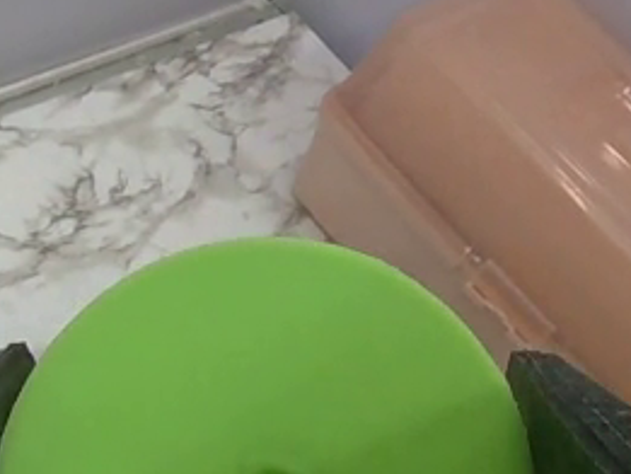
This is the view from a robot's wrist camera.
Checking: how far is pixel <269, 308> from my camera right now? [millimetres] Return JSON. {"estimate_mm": 130}
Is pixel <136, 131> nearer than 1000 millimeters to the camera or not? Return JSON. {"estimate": true}
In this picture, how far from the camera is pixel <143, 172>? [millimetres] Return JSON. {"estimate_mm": 764}
